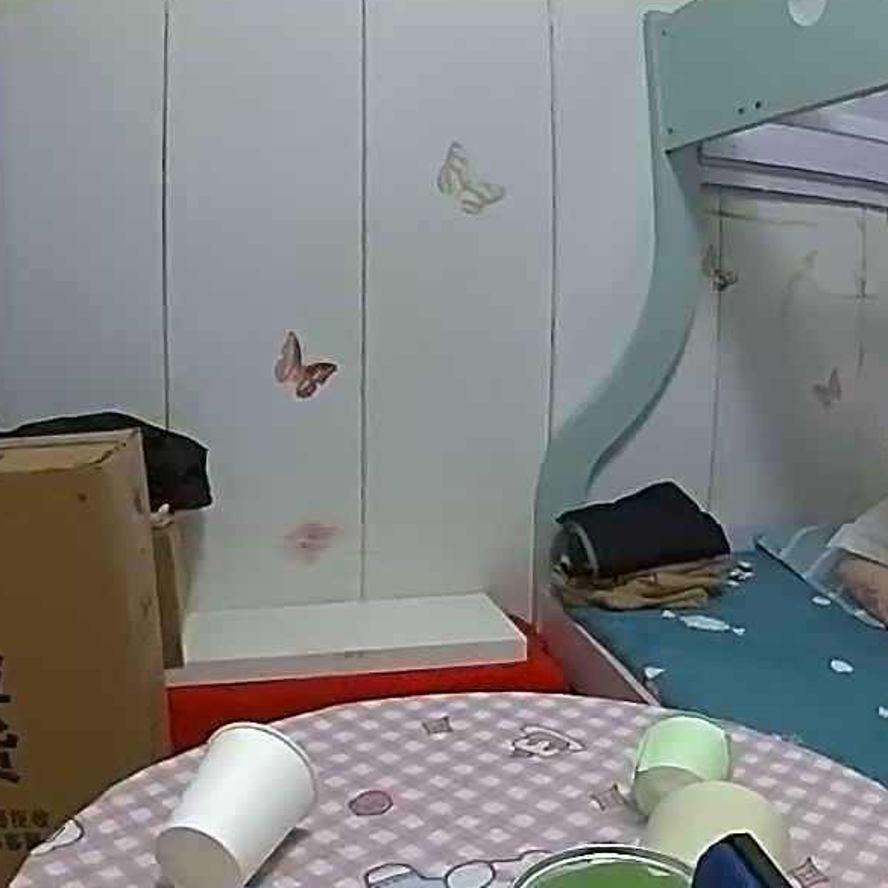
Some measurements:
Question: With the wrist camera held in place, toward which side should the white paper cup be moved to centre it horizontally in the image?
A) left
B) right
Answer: B)

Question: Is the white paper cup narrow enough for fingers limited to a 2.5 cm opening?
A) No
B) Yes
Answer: A)

